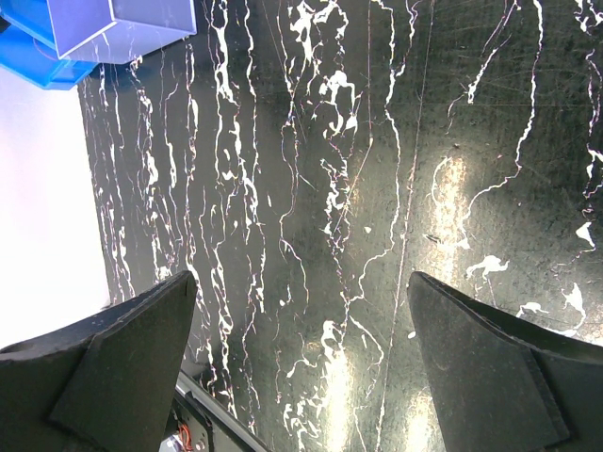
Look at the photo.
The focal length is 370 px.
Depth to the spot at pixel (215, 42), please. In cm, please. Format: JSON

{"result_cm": 32.9}

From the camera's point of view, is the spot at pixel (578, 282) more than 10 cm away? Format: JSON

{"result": true}

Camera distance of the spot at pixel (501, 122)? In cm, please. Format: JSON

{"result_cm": 18.8}

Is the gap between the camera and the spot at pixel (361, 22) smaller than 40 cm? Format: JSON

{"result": true}

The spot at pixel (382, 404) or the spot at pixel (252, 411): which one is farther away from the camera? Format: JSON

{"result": "spot at pixel (252, 411)"}

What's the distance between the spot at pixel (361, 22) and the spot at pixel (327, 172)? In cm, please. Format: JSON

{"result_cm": 10.0}

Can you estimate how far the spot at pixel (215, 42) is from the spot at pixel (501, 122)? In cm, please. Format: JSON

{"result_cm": 25.6}

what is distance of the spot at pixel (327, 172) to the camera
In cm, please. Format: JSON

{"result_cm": 27.3}

